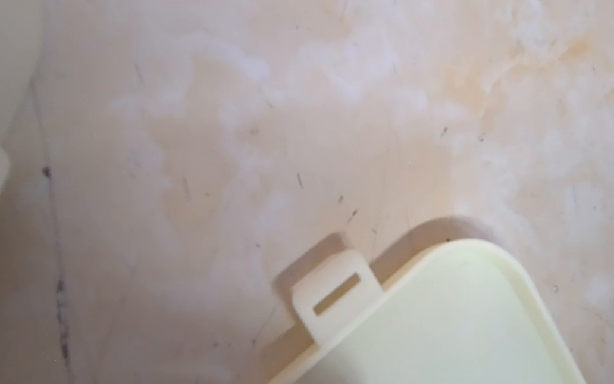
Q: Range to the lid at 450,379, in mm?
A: Estimated at 106mm.
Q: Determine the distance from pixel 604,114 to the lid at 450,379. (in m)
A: Straight line: 0.109m.
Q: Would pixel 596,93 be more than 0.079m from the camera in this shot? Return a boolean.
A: True
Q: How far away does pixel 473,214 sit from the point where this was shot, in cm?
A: Pixel 473,214 sits about 11.7cm away.
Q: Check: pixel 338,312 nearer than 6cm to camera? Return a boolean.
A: False
